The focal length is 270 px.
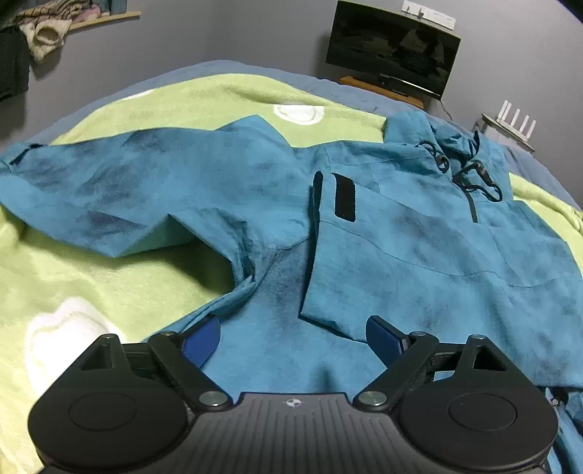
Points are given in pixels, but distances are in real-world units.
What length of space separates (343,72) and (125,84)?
161.0cm

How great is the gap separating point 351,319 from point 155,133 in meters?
0.386

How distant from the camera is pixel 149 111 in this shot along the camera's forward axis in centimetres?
47.0

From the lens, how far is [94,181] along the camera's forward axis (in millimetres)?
312

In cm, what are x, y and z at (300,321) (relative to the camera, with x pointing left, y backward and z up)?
(-1.2, -23.4, -5.3)

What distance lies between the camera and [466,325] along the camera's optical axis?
0.838 feet

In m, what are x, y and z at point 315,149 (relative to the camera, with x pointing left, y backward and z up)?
(-0.050, -0.450, 0.193)

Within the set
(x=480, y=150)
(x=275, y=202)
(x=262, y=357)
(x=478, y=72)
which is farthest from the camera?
(x=478, y=72)

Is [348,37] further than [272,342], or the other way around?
[348,37]

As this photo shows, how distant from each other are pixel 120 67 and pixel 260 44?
110.7 cm

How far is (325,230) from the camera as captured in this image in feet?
0.946

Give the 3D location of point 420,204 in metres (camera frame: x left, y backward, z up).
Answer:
(-0.211, -0.392, 0.088)

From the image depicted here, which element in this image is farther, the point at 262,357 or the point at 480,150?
the point at 480,150

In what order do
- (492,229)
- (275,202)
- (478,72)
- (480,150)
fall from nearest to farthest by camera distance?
1. (275,202)
2. (492,229)
3. (480,150)
4. (478,72)

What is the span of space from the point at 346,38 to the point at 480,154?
149.0 centimetres

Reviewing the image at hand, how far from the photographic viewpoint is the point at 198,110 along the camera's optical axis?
1.637 ft

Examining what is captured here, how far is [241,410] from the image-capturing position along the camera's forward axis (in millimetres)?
58

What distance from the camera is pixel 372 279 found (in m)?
0.266

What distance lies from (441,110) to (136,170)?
1.991m

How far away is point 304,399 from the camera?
0.063 m

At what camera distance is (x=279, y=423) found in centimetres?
5.4

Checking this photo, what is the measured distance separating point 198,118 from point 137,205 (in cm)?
29.2

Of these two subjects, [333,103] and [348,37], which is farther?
[348,37]
